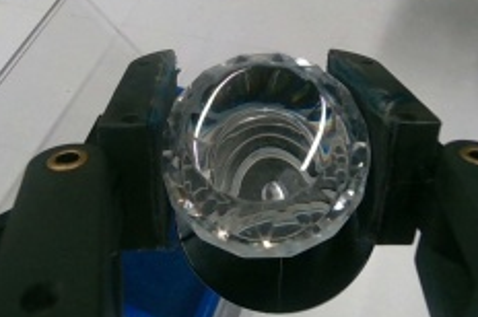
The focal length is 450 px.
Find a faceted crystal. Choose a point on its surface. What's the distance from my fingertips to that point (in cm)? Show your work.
Where the fingertips would meet: pixel (249, 98), depth ≈ 10.8 cm
Faceted crystal: pixel (266, 159), depth ≈ 9.9 cm
Ahead = object depth - fingertip depth = 9.9 - 10.8 = -0.9 cm
Right of the fingertips ≈ 0.4 cm
Down from the fingertips ≈ 1.4 cm
Straight-line distance = √(ahead² + right² + down²) = √((-0.9)² + 0.4² + 1.4²) = 1.7 cm
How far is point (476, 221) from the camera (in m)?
0.065
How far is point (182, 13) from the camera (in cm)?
33.8
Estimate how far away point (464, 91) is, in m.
0.258
